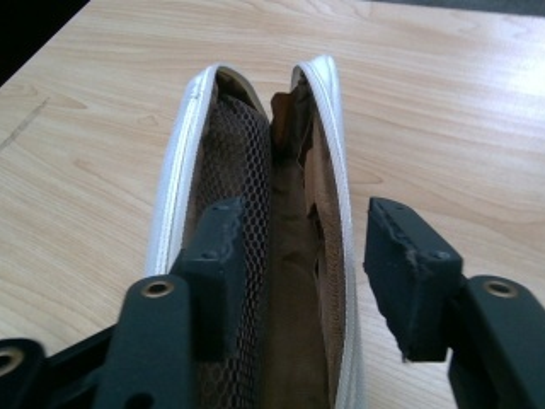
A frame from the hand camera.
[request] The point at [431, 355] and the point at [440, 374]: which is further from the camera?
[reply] the point at [440, 374]
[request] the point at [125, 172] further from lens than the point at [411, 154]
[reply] yes
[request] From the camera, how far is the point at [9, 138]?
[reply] about 34.2 cm
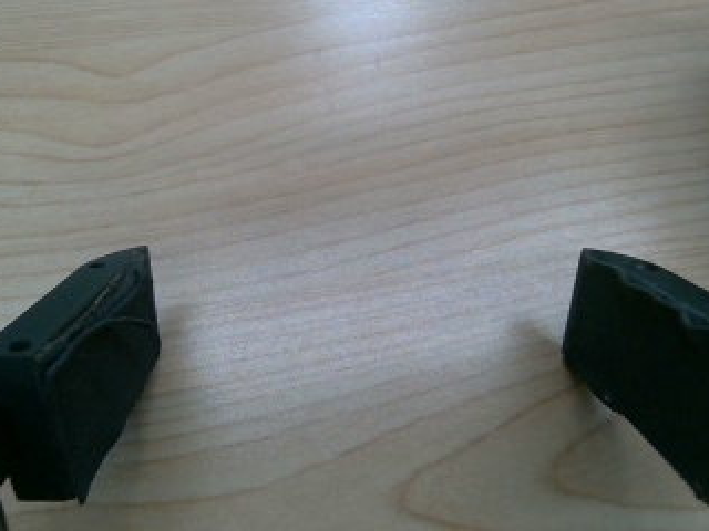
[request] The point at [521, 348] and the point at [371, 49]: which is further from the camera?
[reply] the point at [371, 49]
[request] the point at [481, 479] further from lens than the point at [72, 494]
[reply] yes
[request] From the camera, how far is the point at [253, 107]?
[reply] about 12.7 cm
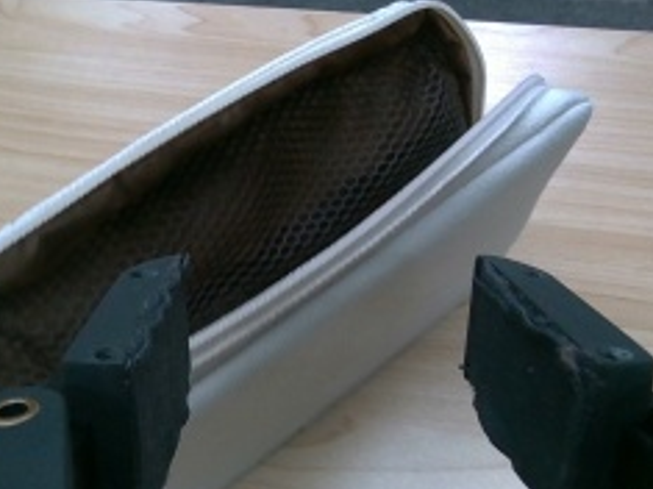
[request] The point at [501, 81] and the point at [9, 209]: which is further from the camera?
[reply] the point at [501, 81]
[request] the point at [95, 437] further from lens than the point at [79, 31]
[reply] no
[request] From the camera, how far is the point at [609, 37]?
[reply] about 34.6 cm
